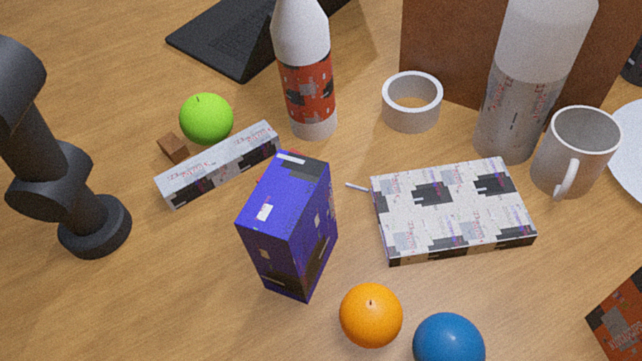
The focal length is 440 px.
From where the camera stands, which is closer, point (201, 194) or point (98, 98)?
point (201, 194)

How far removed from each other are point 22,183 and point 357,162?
0.425 metres

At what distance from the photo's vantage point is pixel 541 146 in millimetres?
584

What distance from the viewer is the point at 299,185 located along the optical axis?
451 mm

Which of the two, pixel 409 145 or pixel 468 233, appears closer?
pixel 468 233

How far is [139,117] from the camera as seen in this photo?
77.2 centimetres

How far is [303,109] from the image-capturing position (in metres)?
0.644

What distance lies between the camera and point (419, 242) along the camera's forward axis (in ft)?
1.796

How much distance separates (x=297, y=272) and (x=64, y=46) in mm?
779

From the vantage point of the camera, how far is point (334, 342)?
1.682 feet

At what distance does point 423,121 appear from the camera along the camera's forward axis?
0.670 metres

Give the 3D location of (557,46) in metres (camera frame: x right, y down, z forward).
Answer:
(0.251, -0.143, 0.472)

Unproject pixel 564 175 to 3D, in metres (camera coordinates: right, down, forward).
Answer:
(0.308, -0.007, 0.562)

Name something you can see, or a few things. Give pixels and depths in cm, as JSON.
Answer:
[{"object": "box", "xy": [290, 224], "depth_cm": 42.4}, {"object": "ball", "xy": [448, 339], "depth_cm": 43.2}, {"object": "block", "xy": [173, 147], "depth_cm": 68.1}, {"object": "laptop", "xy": [235, 36], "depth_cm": 86.4}]

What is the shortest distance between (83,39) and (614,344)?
1043mm

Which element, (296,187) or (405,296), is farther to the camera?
(405,296)

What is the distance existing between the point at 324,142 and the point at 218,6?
447 mm

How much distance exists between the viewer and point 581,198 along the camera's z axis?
0.595 meters
